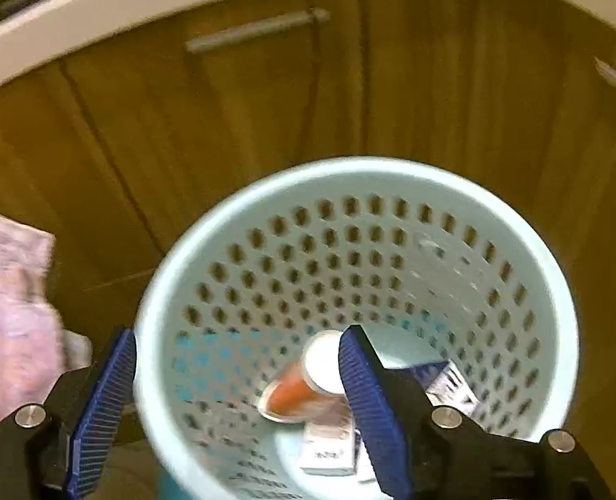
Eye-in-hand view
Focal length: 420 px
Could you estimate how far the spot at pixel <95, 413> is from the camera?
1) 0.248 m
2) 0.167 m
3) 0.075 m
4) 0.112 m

3) 0.075 m

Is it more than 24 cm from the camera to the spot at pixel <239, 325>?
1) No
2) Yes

2) Yes

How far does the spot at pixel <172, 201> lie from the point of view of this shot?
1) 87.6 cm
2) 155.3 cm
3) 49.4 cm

3) 49.4 cm

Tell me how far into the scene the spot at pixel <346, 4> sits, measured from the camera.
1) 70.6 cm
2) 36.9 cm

2) 36.9 cm

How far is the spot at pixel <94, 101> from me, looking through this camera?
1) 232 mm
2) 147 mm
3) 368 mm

3) 368 mm

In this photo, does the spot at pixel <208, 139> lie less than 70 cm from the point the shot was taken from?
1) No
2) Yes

2) Yes

